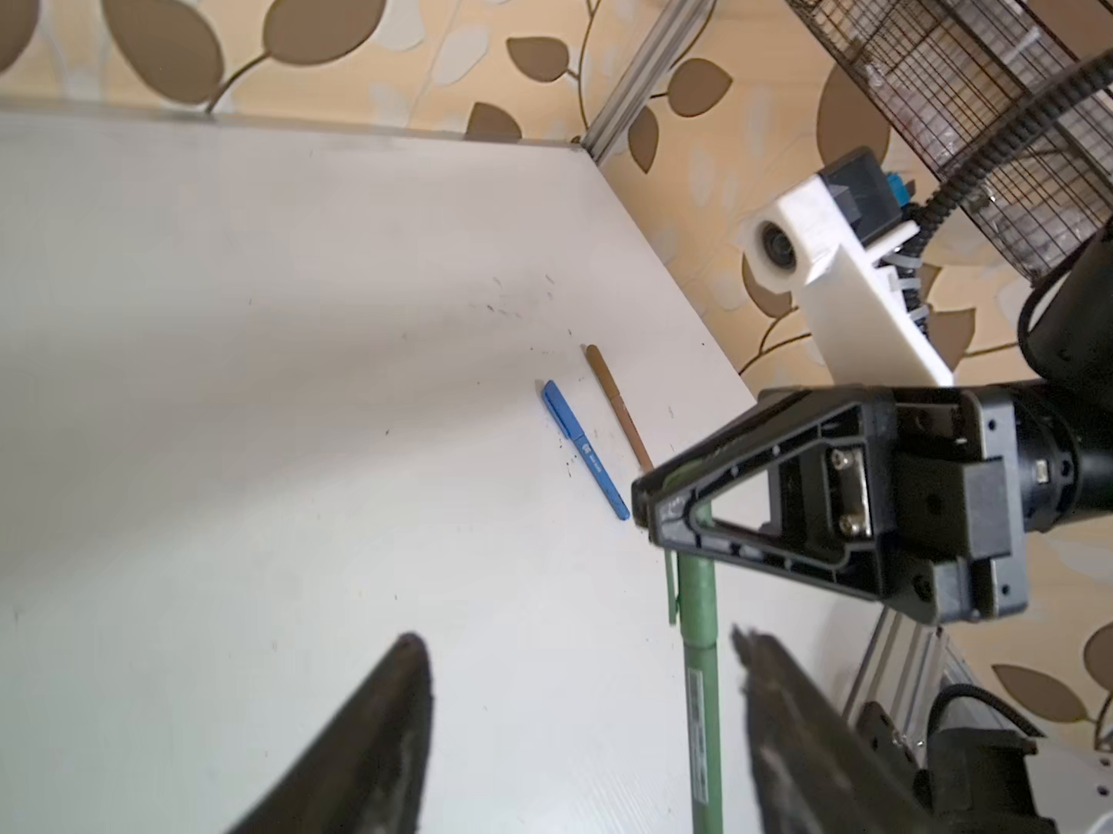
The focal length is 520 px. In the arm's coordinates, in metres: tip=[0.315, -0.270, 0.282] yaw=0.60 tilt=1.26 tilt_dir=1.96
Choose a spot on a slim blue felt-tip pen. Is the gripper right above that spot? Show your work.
Slim blue felt-tip pen: at (584, 448)
Spot straight below the gripper: (299, 803)
Gap right in the image ≈ 0.157 m
Gap up in the image ≈ 0.242 m
Image right, in the arm's axes = (cos(yaw), sin(yaw)) = (cos(0.60), sin(0.60)) = (0.825, 0.565)
Image up, in the arm's axes = (-sin(yaw), cos(yaw)) = (-0.565, 0.825)
Move = gap right · image right + gap up · image up = 0.157 · (0.825, 0.565) + 0.242 · (-0.565, 0.825) = (-0.007, 0.288) m
Goal = tip + move = (0.315, -0.270) + (-0.007, 0.288) = (0.308, 0.018) m
Length of the move = √((-0.007)² + 0.288²) = 0.288 m
Lined up (within 0.02 m)? 0.288 ≥ 0.02, so no
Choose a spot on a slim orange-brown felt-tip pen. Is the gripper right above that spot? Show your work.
Slim orange-brown felt-tip pen: at (616, 405)
Spot straight below the gripper: (299, 803)
Gap right in the image ≈ 0.195 m
Gap up in the image ≈ 0.303 m
Image right, in the arm's axes = (cos(yaw), sin(yaw)) = (cos(0.60), sin(0.60)) = (0.825, 0.565)
Image up, in the arm's axes = (-sin(yaw), cos(yaw)) = (-0.565, 0.825)
Move = gap right · image right + gap up · image up = 0.195 · (0.825, 0.565) + 0.303 · (-0.565, 0.825) = (-0.010, 0.360) m
Goal = tip + move = (0.315, -0.270) + (-0.010, 0.360) = (0.305, 0.090) m
Length of the move = √((-0.010)² + 0.360²) = 0.360 m
Lined up (within 0.02 m)? 0.360 ≥ 0.02, so no
